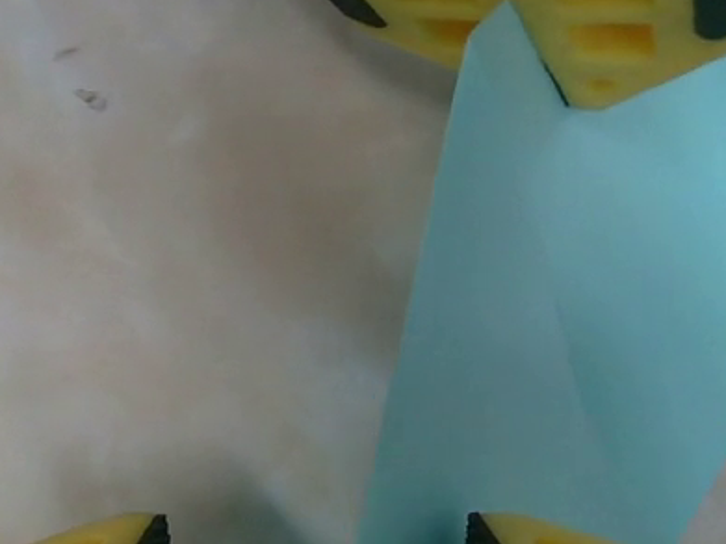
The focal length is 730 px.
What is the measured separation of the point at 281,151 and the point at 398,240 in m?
0.03

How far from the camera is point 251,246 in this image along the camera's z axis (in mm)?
127

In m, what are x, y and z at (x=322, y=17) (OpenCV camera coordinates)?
(-0.008, -0.050, 0.143)

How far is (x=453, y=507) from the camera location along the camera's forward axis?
11.3cm

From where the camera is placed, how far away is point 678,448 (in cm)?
13.8

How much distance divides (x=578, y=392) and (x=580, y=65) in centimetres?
6.0

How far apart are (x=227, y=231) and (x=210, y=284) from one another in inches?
0.40

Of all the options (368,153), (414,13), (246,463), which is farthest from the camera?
(368,153)

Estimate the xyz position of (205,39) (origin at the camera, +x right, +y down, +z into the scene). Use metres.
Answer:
(-0.030, -0.043, 0.135)

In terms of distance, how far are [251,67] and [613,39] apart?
6.9 cm

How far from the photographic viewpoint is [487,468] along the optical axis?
11.7 cm

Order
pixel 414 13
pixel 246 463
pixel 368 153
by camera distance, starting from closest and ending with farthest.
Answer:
1. pixel 414 13
2. pixel 246 463
3. pixel 368 153

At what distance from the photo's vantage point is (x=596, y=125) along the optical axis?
14.2cm

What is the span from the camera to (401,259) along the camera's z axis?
13.4 centimetres

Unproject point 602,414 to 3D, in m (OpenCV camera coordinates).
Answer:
(0.043, 0.026, 0.133)

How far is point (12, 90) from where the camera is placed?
0.402 ft

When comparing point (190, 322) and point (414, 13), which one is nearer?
point (414, 13)

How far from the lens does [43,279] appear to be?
116mm

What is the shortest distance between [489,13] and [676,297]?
80mm

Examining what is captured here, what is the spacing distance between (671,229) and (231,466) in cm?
9.6

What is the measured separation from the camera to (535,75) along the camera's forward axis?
11.2 cm

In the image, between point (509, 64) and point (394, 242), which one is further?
point (394, 242)

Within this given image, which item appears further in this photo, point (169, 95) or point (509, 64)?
point (169, 95)
